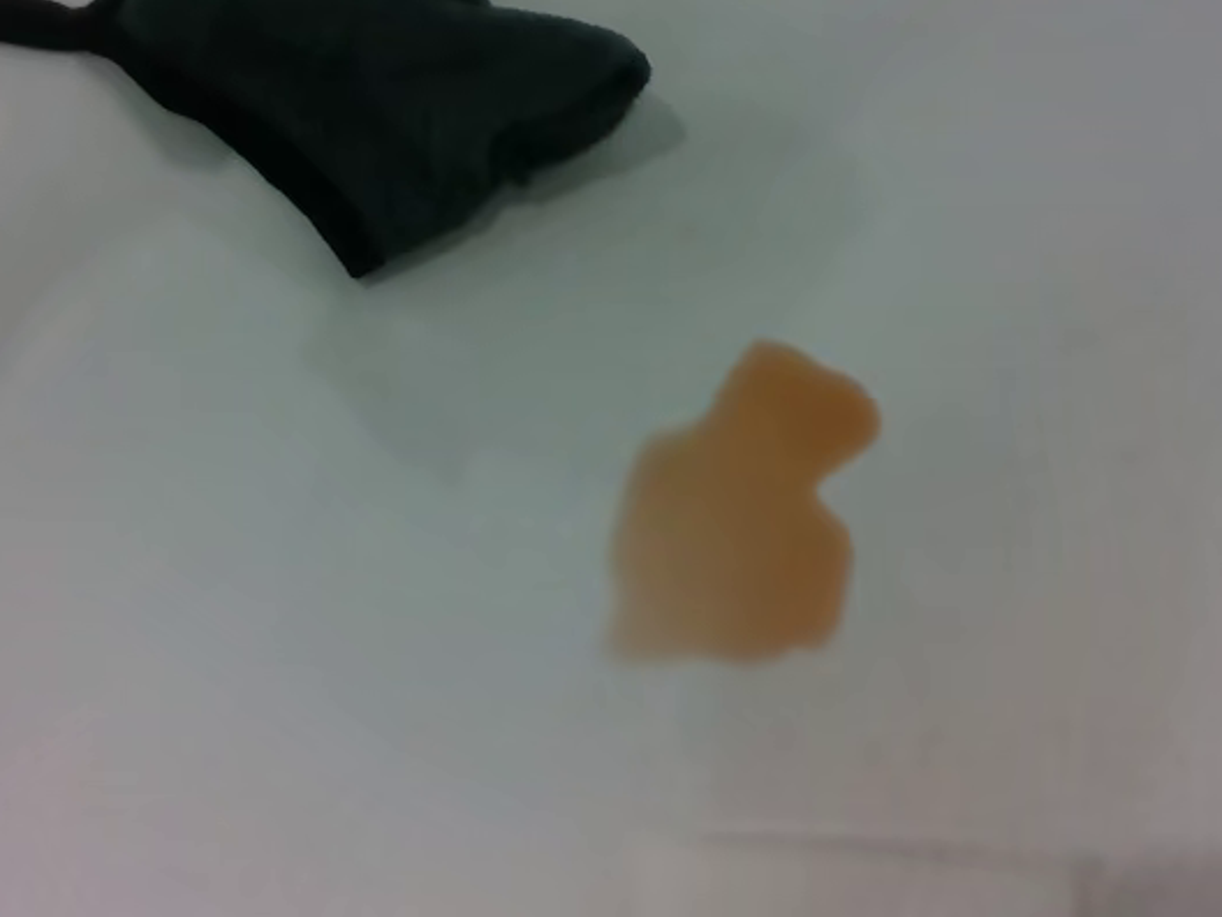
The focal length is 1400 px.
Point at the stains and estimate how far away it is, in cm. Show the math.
Pixel: (739, 512)
Edges: (628, 484), (847, 530)
Apparent span = √((847 - 628)² + (530 - 484)²) = 224 px
True span ≈ 4.6 cm
Depth = focal length · true span / apparent span = 1400 · 4.6 / 224 = 28.7 cm
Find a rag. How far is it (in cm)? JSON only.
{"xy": [352, 65], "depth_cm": 32.1}
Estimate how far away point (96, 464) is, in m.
0.307
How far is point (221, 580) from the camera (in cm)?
29.2
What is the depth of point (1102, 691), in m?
0.265
